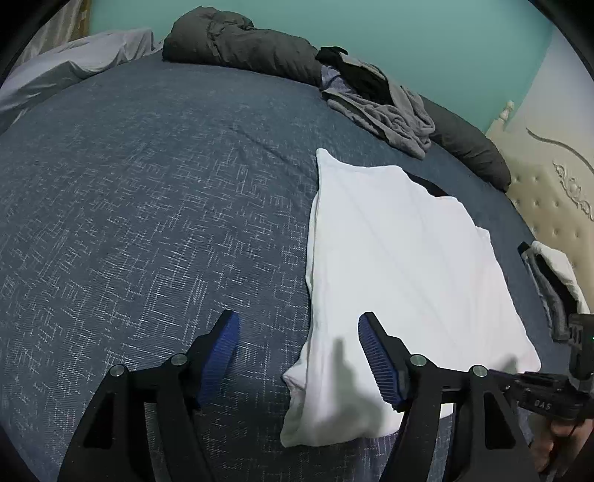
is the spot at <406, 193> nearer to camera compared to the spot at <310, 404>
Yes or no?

no

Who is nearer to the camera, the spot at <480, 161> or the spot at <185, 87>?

spot at <185, 87>

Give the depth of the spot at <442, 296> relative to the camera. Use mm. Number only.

248

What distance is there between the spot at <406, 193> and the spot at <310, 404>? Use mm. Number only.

322

